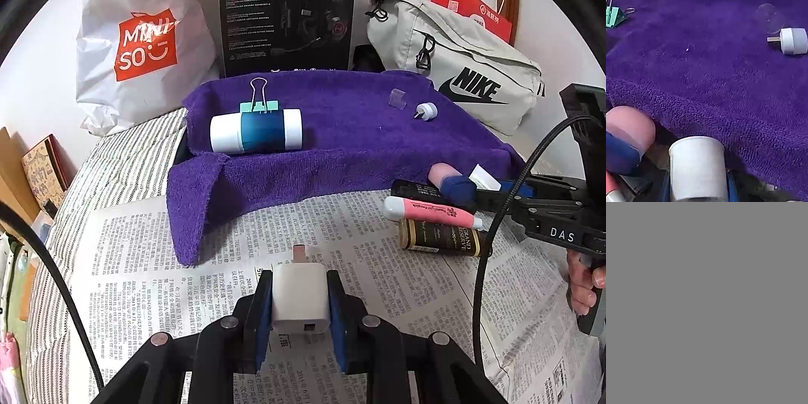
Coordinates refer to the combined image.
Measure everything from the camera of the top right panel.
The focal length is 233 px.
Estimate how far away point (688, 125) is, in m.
0.119
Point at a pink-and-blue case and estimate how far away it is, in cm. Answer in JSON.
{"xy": [618, 137], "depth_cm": 11.9}
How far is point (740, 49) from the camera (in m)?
0.198
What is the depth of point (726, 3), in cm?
25.1
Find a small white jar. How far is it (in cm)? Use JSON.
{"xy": [698, 174], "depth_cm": 10.3}
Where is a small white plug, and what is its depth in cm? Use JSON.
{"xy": [792, 41], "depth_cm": 17.2}
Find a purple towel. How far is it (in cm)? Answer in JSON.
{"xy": [712, 72], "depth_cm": 18.1}
